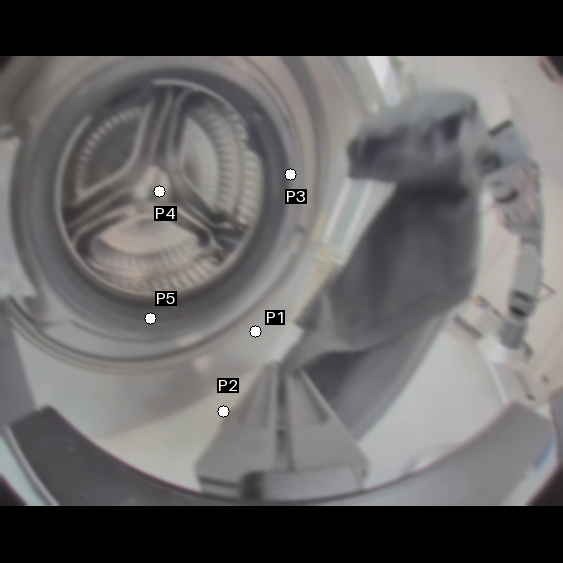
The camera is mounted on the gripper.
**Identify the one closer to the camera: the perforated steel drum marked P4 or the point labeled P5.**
The point labeled P5.

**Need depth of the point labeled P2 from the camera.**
About 0.377 m.

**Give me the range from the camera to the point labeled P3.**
About 0.211 m.

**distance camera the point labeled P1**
About 0.371 m.

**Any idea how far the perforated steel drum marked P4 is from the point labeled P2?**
About 0.579 m.

